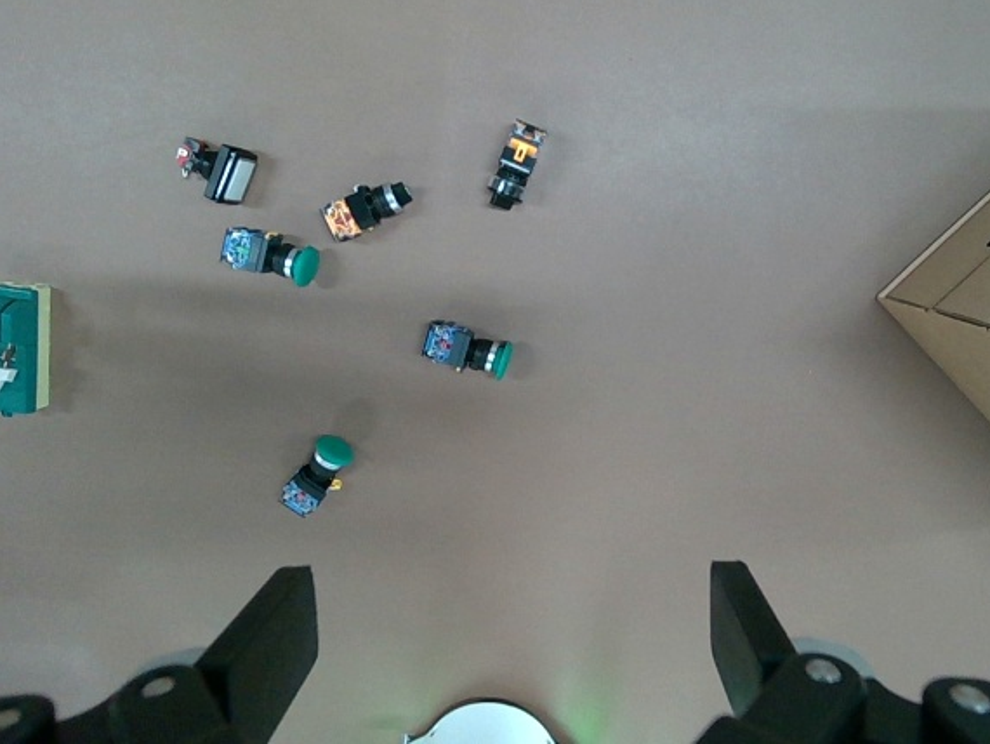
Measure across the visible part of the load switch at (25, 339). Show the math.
Real span ≈ 12.1 cm
Edge pixels: (25, 285), (25, 414)
Apparent span = 414 - 285 = 129 px
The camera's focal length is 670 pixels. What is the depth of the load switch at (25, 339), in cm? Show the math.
Distance from the camera = focal length · real span / apparent span = 670 · 12.1 / 129 = 62.8 cm
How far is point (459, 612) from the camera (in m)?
0.696
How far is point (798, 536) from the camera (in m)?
0.677
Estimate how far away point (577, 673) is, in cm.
70.9
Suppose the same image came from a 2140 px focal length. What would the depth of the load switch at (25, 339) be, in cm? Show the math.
Distance from the camera = focal length · real span / apparent span = 2140 · 12.1 / 129 = 200.7 cm
